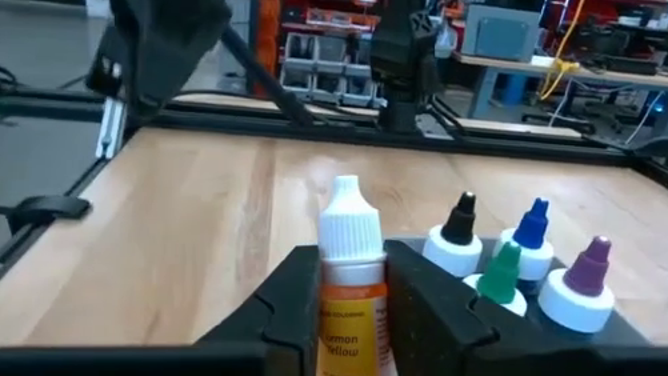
From where this photo was taken, how far away is the spot at pixel (x=395, y=316)?
A. 393 millimetres
B. 189 millimetres
C. 43 millimetres
D. 90 millimetres
D

From the camera's point of view, which is nearer: the spot at pixel (x=560, y=154) or the spot at pixel (x=520, y=54)?
A. the spot at pixel (x=560, y=154)
B. the spot at pixel (x=520, y=54)
A

Which of the spot at pixel (x=86, y=96) and the spot at pixel (x=647, y=335) is the camera farther from?
A. the spot at pixel (x=86, y=96)
B. the spot at pixel (x=647, y=335)
A

Range to the spot at pixel (x=488, y=19)?
A. 1152 millimetres
B. 2099 millimetres
B

Quick sanity check: the spot at pixel (x=83, y=263) more than 400 millimetres out from the camera?
A. Yes
B. No
B

Checking: how far is the spot at pixel (x=520, y=54) from the spot at pixel (x=488, y=19)?
A. 240 millimetres
B. 948 millimetres
C. 477 millimetres
A

Work out how far the spot at pixel (x=86, y=96) is from the spot at pixel (x=647, y=335).
A. 677 millimetres
B. 1311 millimetres
A

